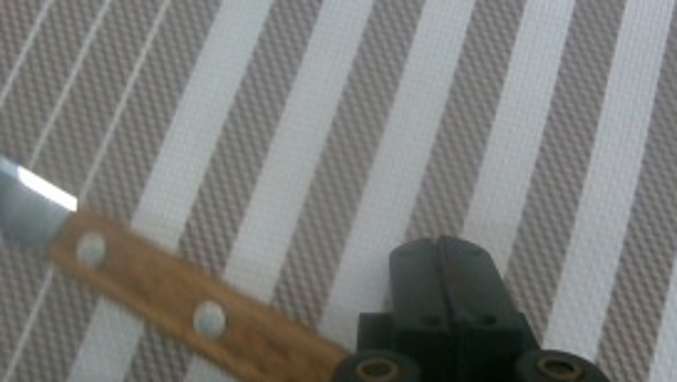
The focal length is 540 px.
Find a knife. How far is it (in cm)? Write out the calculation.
Location: (261, 346)
Edges: (73, 275), (107, 218)
Span in the image = √((107 - 73)² + (275 - 218)²) = 66 px
Physical span ≈ 1.4 cm
Distance = focal length × physical span / span in the image = 540 × 1.4 / 66 = 11.5 cm
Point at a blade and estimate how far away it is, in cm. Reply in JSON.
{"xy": [13, 199], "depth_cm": 11.5}
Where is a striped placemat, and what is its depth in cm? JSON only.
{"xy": [616, 112], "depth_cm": 12.2}
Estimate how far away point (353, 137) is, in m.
0.120
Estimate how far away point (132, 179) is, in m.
0.117
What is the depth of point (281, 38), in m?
0.124
